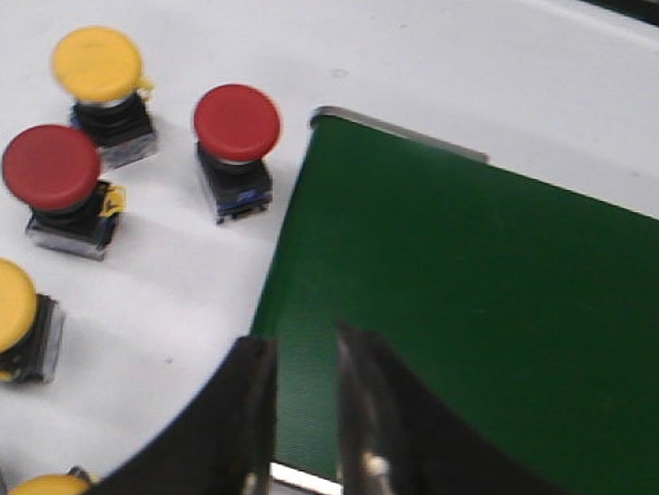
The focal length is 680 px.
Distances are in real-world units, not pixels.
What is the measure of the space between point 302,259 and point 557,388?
0.11m

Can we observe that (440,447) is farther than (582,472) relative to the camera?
No

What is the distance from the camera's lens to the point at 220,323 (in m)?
0.33

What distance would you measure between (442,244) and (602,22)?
0.805 feet

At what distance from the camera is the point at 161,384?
0.32 metres

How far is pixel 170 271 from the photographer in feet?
1.10

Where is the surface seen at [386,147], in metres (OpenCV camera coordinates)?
(0.026, -0.044, 0.301)

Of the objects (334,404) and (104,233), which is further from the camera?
(104,233)

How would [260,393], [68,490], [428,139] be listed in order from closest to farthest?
1. [260,393]
2. [68,490]
3. [428,139]

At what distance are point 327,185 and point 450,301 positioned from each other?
0.07m

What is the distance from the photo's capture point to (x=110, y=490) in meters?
0.07

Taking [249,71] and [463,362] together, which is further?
[249,71]

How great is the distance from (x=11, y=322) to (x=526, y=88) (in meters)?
0.31

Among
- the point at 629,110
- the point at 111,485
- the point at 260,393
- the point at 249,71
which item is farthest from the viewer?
the point at 629,110

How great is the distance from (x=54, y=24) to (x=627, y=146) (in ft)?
1.11

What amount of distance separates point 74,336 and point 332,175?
143 mm

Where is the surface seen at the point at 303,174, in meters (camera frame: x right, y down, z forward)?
(-0.011, -0.032, 0.295)

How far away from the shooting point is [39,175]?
0.870ft

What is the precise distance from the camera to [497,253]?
29.4 centimetres

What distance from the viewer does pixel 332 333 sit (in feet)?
0.88

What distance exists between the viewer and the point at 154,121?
0.36 meters

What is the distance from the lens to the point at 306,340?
0.872ft

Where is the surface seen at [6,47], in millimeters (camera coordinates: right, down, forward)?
(-177, -109, 364)
